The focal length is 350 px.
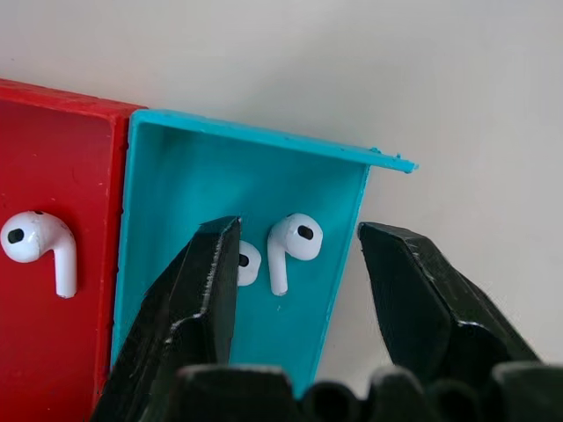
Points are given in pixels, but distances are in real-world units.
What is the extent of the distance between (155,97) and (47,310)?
8.1 centimetres

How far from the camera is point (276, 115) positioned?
0.371 feet

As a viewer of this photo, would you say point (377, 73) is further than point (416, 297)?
Yes

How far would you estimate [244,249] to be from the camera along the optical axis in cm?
11.4

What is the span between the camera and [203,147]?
0.109 meters

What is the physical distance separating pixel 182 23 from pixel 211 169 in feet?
0.145

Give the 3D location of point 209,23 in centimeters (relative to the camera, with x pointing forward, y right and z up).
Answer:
(10.4, -2.0, 5.6)

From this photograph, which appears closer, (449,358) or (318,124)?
(449,358)

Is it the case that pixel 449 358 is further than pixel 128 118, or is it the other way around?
pixel 128 118

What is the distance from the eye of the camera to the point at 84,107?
0.260 feet

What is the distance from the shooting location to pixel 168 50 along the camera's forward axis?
10.5 centimetres

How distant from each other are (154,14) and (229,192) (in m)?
0.057

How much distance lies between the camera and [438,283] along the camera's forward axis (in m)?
0.068

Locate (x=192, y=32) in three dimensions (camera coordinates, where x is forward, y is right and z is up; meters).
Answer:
(0.104, -0.026, 0.054)

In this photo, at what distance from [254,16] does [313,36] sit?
0.019m

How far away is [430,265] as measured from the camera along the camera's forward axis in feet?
0.236

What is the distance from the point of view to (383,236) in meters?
0.088
